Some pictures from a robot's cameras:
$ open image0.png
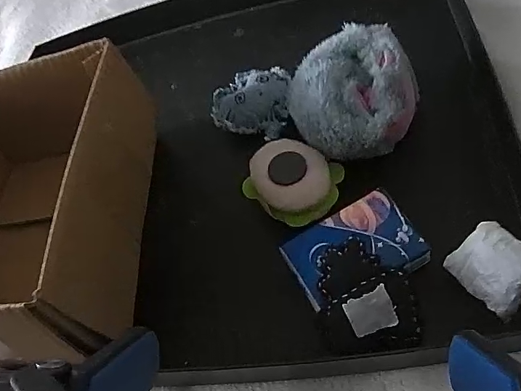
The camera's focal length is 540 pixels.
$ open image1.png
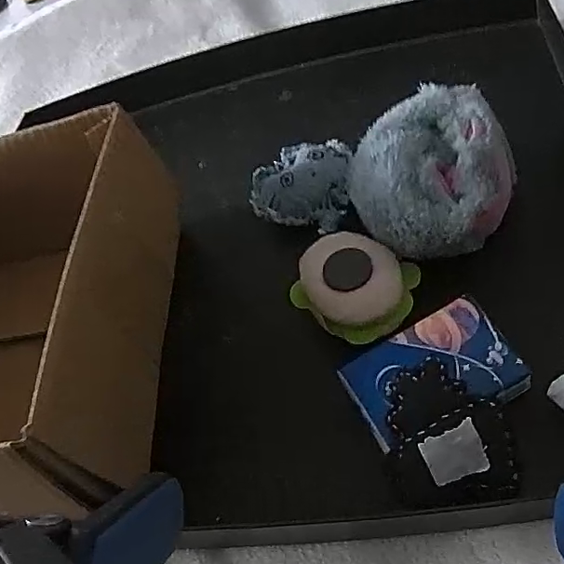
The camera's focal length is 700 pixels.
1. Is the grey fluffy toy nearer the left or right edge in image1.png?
Right
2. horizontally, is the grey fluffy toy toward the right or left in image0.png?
Right
